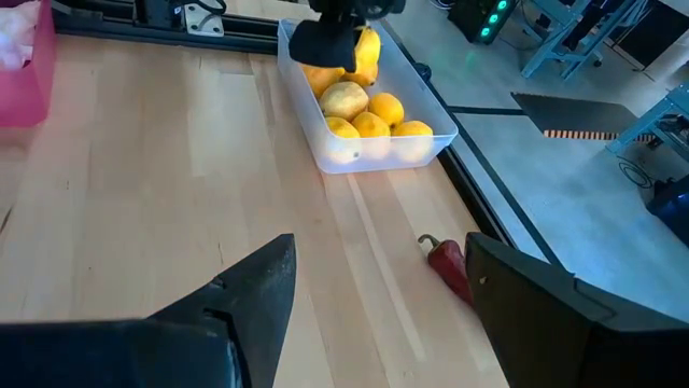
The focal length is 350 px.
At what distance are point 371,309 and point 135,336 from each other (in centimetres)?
31.5

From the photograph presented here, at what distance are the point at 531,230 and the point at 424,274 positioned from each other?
5.605 ft

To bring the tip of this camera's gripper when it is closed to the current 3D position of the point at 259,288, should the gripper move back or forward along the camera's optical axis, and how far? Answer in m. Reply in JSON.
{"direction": "back", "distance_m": 0.034}

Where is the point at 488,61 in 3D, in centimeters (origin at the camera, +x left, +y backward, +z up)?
(-129.0, -311.4, 116.5)

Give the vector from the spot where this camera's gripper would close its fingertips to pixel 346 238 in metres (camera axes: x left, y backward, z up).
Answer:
(0.008, -0.269, -0.031)

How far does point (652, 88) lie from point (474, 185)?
4.612 m

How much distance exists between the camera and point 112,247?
299 millimetres

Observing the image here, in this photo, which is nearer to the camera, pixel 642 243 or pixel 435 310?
pixel 435 310

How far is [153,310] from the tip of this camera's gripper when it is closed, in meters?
0.247

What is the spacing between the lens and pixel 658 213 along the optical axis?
2.309 meters

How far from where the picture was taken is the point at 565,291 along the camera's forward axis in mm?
68

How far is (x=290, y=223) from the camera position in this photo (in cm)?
36.9

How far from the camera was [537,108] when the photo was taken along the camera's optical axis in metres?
2.802

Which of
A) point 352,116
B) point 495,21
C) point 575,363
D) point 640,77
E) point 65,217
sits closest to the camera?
point 575,363

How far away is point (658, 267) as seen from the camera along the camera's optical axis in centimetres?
195.8

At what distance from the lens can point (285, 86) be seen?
0.515 m

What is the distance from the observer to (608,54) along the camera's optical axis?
3952 mm

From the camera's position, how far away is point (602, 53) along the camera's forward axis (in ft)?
12.923

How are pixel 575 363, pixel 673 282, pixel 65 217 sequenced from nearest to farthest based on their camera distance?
pixel 575 363
pixel 65 217
pixel 673 282

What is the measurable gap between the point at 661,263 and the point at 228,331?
8.835 feet

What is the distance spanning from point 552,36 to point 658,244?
6.043 feet

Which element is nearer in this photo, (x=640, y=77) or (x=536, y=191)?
(x=536, y=191)

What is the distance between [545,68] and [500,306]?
13.237 feet

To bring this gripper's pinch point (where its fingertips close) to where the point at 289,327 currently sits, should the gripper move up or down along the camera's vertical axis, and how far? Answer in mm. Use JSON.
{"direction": "down", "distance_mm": 98}

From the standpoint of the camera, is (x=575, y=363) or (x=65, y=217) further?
(x=65, y=217)

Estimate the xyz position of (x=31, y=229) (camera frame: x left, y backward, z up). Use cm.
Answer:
(26.0, -28.9, -3.0)

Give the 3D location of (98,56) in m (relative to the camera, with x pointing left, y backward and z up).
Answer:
(0.311, -0.440, 0.172)
